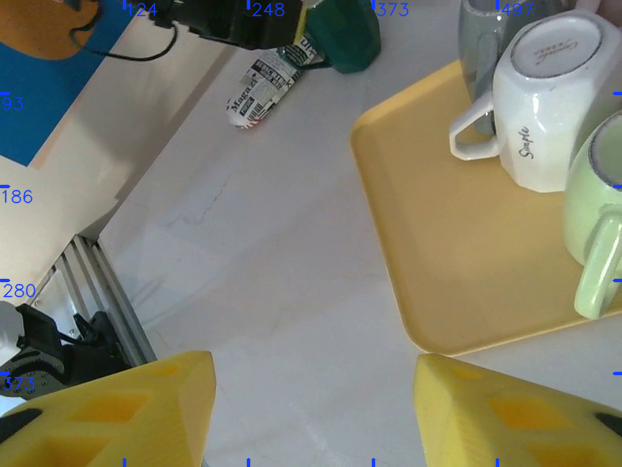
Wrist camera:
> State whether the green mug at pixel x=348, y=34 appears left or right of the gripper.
right
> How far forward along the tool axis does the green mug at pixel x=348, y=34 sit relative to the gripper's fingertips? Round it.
39 centimetres
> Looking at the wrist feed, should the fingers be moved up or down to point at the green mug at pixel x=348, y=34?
up
